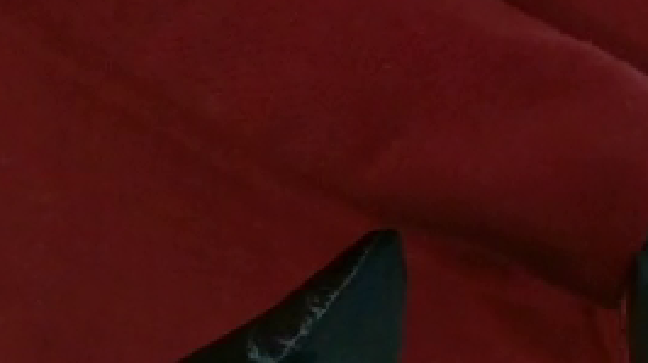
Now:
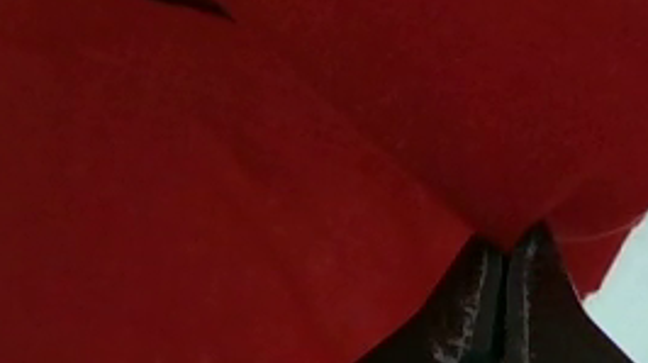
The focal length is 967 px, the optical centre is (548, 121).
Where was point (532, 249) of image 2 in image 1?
on the gripper
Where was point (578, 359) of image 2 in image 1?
on the gripper
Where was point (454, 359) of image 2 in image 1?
on the gripper
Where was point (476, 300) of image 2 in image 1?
on the gripper
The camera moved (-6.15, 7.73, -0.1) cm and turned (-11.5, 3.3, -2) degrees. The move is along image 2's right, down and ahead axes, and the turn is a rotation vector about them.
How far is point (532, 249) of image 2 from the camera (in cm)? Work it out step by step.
In image 1: it moves with the camera, so can't triangulate
Estimated depth ≈ 13.1 cm
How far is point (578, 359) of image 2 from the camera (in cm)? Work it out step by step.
In image 1: it moves with the camera, so can't triangulate
Estimated depth ≈ 9.3 cm
